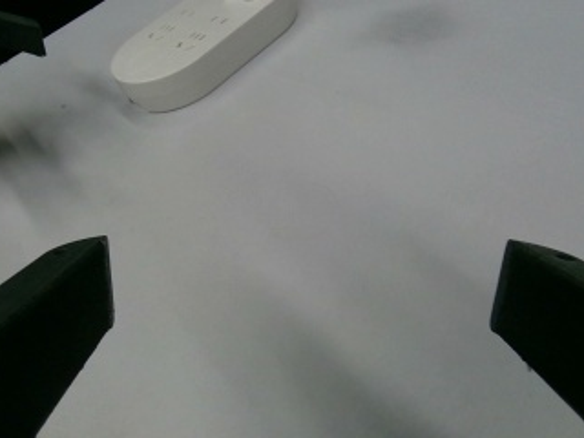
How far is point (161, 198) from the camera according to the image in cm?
25.3

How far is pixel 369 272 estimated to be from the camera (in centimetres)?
18.8

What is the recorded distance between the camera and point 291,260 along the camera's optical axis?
0.203 m

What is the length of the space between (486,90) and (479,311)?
14.0 centimetres

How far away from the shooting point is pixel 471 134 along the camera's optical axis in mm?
223

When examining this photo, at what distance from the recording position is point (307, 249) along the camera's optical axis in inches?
8.05

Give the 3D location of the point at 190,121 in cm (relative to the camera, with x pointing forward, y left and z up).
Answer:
(29.7, 7.7, 7.4)

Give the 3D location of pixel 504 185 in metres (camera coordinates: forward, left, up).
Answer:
(0.200, -0.102, 0.016)

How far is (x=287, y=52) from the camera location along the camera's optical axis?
0.321m

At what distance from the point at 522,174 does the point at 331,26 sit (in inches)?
7.96

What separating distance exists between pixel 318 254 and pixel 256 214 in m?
0.047

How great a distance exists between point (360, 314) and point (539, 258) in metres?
0.102

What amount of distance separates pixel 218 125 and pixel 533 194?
7.80 inches

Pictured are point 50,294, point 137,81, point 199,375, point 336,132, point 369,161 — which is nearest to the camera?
point 50,294

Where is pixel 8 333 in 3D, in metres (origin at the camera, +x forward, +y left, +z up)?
(0.057, 0.044, -0.018)

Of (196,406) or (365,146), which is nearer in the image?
(196,406)

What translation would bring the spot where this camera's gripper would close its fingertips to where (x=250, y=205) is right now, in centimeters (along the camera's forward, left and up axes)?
(11.8, 2.4, 1.4)

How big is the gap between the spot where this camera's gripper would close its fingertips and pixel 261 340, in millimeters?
85

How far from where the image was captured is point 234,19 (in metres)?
0.312

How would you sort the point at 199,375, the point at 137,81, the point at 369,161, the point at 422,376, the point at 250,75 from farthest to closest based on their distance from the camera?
the point at 250,75, the point at 137,81, the point at 369,161, the point at 199,375, the point at 422,376

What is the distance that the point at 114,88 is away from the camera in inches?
14.11

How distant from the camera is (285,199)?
227mm

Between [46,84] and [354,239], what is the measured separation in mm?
386

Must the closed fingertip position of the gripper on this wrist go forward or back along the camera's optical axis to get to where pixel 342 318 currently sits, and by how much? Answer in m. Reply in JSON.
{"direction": "forward", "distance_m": 0.066}

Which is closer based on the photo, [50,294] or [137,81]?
[50,294]

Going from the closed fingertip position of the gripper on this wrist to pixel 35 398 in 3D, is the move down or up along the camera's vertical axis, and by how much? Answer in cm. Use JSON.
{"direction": "down", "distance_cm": 2.4}

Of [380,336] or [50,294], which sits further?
[380,336]
